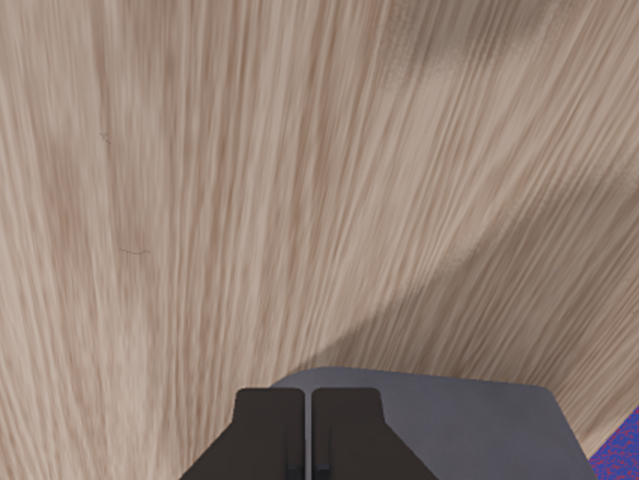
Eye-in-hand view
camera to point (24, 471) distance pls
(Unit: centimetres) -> The depth is 19 cm.
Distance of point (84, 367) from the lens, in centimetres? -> About 16 cm.
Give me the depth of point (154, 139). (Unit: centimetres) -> Point (154, 139) sits about 12 cm away.
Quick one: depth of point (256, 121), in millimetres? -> Roughly 120 mm.
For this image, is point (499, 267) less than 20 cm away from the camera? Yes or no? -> yes
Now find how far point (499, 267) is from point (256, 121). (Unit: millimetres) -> approx 79 mm
